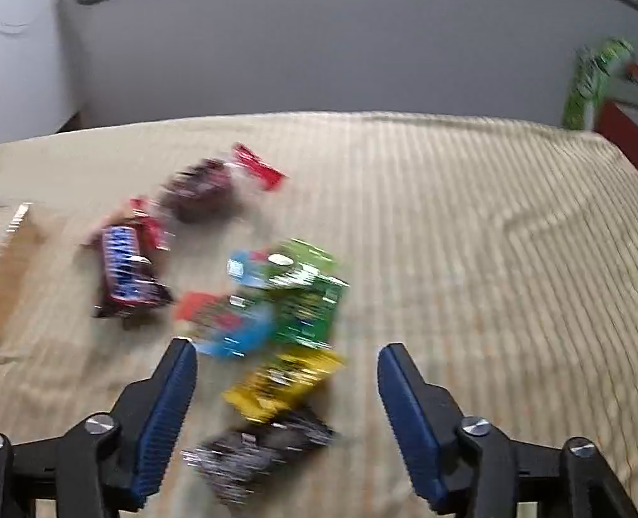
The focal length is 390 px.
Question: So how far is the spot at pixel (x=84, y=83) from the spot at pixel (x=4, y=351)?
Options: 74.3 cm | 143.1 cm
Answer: 74.3 cm

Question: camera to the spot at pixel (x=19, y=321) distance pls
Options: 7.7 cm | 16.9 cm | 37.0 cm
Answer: 16.9 cm

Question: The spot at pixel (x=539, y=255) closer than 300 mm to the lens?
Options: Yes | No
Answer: Yes

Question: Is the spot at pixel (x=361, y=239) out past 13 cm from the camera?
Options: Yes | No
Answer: Yes

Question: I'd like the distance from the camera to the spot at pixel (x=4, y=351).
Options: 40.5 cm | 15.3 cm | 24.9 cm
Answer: 15.3 cm

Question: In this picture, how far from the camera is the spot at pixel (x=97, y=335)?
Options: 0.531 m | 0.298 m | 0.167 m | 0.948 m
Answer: 0.167 m

